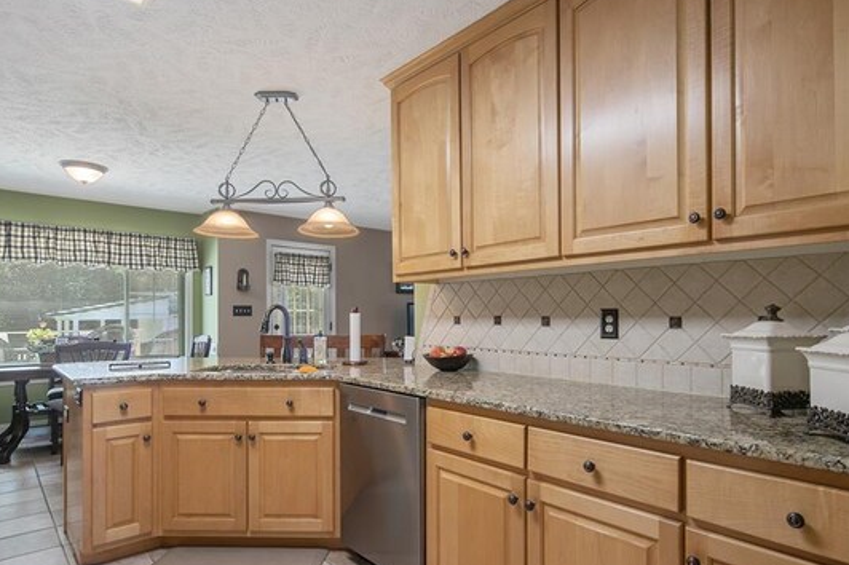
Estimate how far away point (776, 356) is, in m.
1.337
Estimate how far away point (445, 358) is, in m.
2.416
